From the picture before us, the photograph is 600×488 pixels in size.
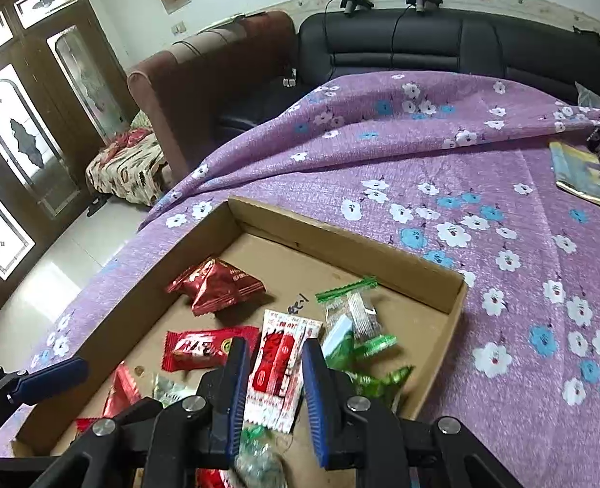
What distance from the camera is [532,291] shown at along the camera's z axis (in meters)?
0.16

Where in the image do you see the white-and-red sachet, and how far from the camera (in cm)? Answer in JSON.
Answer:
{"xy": [280, 368], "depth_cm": 16.1}

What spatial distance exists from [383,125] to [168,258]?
0.906 ft

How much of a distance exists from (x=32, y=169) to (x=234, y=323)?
9.883 feet

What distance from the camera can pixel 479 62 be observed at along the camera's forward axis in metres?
0.88

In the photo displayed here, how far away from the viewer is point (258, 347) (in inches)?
7.00

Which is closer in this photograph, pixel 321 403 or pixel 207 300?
pixel 321 403

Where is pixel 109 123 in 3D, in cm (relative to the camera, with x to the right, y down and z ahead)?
(-189.5, -127.5, 244.4)

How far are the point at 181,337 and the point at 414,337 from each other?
0.15 m

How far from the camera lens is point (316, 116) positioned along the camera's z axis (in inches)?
13.56

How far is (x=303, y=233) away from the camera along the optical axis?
0.729 ft

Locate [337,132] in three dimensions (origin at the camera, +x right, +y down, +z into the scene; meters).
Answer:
(0.047, -0.135, 0.347)

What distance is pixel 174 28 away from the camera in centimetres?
180.9

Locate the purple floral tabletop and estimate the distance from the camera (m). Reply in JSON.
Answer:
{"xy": [497, 280], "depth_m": 0.180}

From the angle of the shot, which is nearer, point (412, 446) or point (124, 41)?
point (412, 446)

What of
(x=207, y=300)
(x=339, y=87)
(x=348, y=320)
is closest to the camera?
(x=348, y=320)

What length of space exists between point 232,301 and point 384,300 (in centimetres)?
10.3

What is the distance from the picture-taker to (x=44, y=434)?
0.14m

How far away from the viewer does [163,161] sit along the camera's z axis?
1391 millimetres
